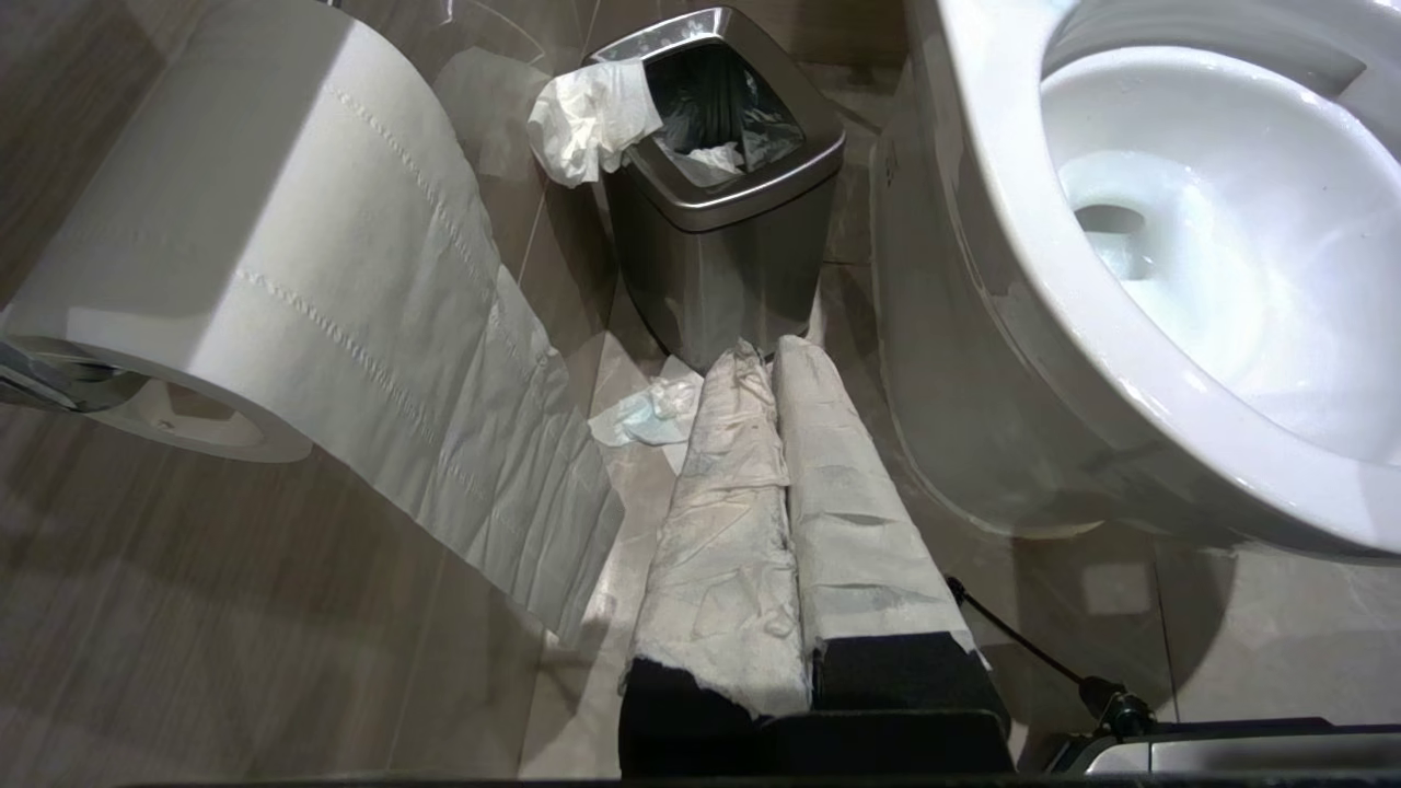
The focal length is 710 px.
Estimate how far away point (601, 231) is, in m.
0.807
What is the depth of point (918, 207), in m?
0.717
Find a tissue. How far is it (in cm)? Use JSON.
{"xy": [595, 111], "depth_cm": 58.5}
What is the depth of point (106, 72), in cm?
20.9
